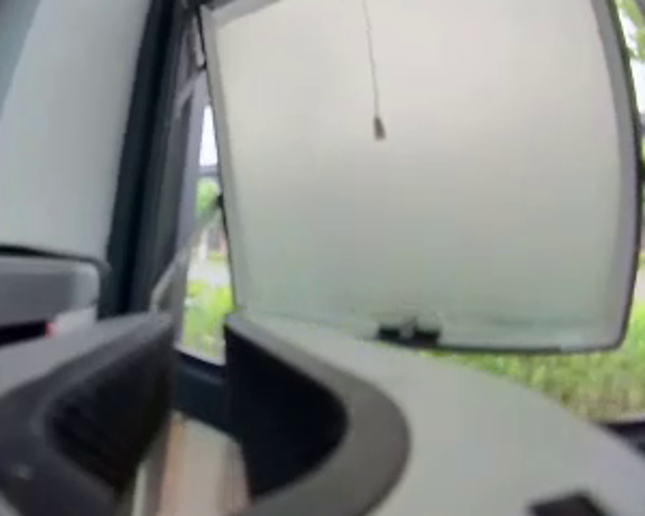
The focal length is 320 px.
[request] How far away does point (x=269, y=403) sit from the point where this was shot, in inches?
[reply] 3.8 inches
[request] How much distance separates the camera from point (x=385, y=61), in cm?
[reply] 56.6 centimeters
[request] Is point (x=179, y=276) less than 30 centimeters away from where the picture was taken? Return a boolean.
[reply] false
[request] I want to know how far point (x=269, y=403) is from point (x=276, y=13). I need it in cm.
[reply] 74.8 centimeters
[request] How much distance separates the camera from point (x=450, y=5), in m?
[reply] 0.497 meters
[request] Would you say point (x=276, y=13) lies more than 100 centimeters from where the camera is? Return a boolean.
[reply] false
